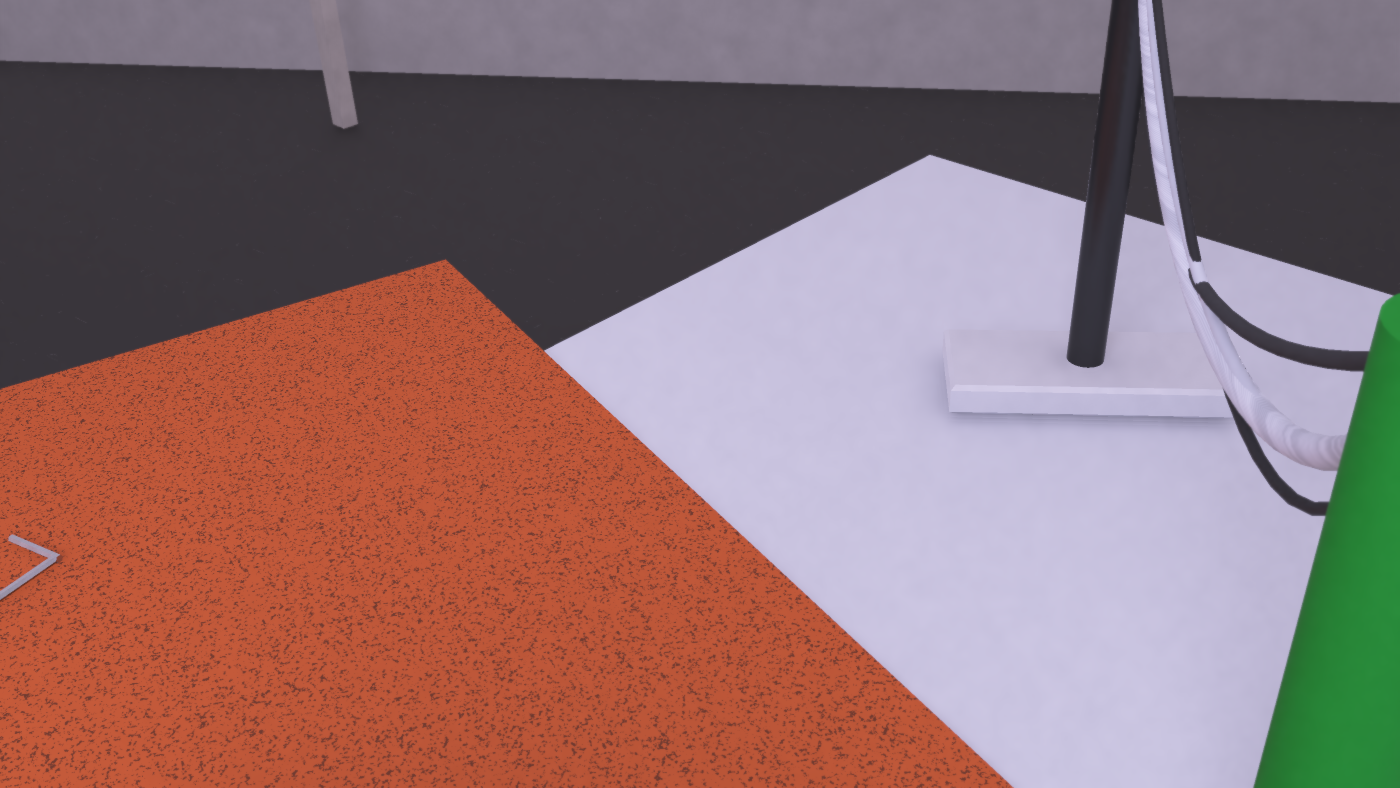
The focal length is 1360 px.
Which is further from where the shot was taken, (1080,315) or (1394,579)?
(1080,315)

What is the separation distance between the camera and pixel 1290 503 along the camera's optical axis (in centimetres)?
33.2

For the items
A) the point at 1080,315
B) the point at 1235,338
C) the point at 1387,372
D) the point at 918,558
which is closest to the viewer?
the point at 1387,372

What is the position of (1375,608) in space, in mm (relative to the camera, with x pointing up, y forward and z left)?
(-41, 263, -131)

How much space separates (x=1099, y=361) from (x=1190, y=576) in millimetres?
126

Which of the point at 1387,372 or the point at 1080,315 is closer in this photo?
the point at 1387,372

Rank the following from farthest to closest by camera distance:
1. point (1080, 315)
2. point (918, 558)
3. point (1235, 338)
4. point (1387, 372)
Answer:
point (1235, 338) > point (1080, 315) > point (918, 558) > point (1387, 372)

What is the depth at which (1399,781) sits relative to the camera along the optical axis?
0.287 meters

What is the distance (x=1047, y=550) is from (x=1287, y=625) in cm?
8.8

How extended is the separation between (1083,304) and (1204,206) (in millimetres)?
1733

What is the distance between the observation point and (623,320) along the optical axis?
27.23 inches

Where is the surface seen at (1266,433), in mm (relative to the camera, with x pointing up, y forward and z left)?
(-10, 343, -143)

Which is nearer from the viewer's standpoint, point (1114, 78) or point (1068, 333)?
point (1114, 78)

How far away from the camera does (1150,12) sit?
0.492m

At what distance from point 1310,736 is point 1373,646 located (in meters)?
0.030

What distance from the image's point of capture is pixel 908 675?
1.551ft

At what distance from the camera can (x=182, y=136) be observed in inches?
102.38

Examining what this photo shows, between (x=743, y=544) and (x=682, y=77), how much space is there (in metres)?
2.329

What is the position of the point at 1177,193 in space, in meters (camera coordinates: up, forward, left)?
(0.066, 0.450, -0.158)

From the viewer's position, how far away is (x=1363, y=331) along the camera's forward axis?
65.6 centimetres

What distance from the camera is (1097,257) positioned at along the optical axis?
22.74 inches

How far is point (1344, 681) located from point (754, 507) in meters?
0.302

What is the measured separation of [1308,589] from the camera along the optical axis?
281 millimetres
